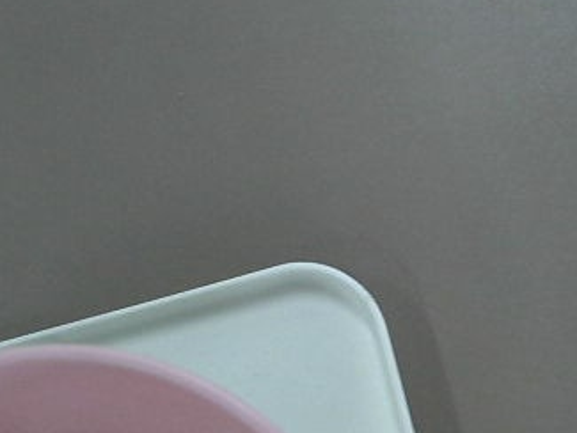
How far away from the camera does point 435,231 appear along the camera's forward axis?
1.063 feet

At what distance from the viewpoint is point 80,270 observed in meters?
0.36

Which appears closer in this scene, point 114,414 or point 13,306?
point 114,414

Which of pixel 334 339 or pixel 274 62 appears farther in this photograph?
pixel 274 62

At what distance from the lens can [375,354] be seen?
1.042 ft

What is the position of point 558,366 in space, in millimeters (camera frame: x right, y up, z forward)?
(102, -57, 303)

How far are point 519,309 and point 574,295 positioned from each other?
2.1cm

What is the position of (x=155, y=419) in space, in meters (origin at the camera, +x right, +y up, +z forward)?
(-0.038, -0.058, 0.233)

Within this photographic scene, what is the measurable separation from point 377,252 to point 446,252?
0.03 metres

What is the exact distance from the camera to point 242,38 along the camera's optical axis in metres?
0.36

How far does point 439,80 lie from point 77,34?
0.539 feet

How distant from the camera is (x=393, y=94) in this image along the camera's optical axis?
0.34 m

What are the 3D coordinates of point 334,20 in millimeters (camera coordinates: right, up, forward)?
(20, 83, 352)

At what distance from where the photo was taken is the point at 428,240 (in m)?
0.32

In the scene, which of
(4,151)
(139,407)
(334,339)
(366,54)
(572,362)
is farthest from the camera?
(4,151)

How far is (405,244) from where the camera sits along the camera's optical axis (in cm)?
32.6

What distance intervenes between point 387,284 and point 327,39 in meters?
0.11

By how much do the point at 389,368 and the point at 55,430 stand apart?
0.432 ft

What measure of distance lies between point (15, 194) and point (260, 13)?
134 mm

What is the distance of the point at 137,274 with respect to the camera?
13.77 inches

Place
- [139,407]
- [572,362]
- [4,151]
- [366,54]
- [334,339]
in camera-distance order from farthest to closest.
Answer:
[4,151] → [366,54] → [334,339] → [572,362] → [139,407]

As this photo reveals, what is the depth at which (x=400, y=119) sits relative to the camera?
33.6 centimetres

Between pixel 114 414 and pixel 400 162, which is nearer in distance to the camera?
pixel 114 414
